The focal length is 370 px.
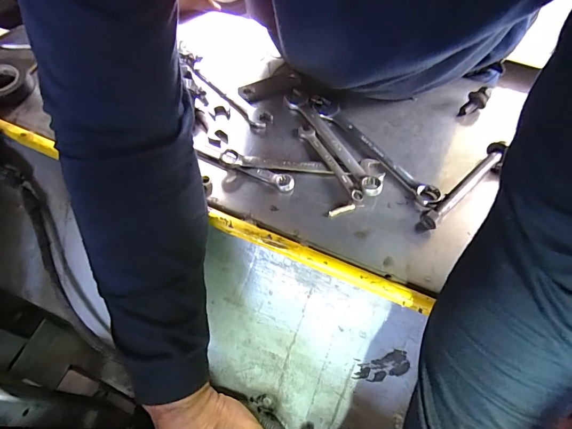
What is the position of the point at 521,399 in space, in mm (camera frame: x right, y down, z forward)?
(149, 117, 232)

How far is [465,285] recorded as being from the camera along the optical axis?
26.6 cm

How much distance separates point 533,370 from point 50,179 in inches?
19.01

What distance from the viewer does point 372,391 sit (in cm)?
37.3

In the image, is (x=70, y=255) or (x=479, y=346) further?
(x=70, y=255)

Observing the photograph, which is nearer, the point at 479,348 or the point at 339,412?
the point at 479,348

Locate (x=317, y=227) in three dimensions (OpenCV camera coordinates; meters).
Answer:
(0.031, 0.013, 0.352)

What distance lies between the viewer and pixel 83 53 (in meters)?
0.239

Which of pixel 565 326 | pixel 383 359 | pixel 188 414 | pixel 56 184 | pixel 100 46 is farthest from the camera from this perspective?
pixel 56 184

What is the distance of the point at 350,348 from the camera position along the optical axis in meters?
0.368

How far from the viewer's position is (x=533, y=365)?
227 millimetres

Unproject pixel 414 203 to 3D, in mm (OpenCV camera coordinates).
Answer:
(130, -11, 370)

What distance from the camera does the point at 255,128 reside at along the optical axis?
41.4 cm

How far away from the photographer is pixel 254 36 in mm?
700

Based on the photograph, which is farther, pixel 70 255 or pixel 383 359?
pixel 70 255

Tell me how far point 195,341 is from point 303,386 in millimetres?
147

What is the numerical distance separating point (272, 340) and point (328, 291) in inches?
3.43

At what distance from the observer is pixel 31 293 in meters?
0.482

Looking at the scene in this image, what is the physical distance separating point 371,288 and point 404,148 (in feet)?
0.583

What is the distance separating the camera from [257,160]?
381 mm

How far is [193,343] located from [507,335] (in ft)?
0.778

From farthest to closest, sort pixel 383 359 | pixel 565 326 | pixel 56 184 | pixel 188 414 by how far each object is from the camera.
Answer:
pixel 56 184 > pixel 383 359 > pixel 188 414 > pixel 565 326

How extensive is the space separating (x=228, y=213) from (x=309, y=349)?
0.544ft
